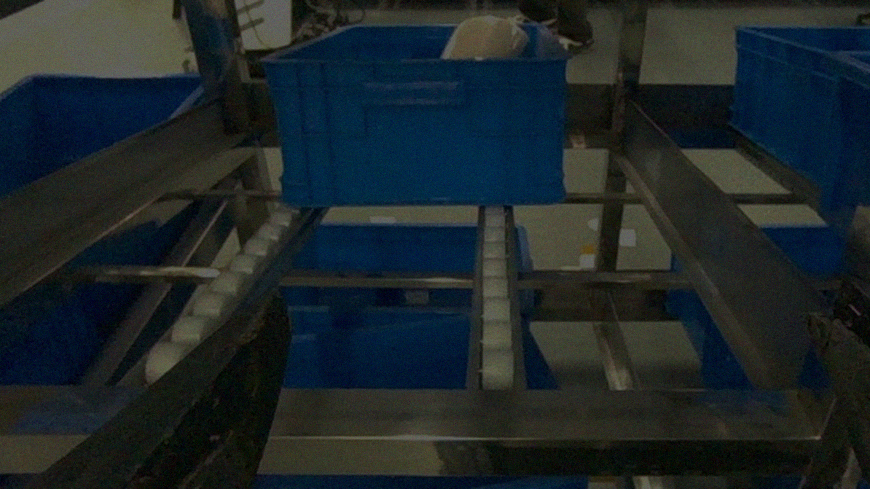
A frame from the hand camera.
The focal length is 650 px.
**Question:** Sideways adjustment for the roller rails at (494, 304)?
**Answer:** For the roller rails at (494, 304): 1.6 centimetres left.

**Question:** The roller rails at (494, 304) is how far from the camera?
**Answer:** About 53.6 centimetres from the camera.

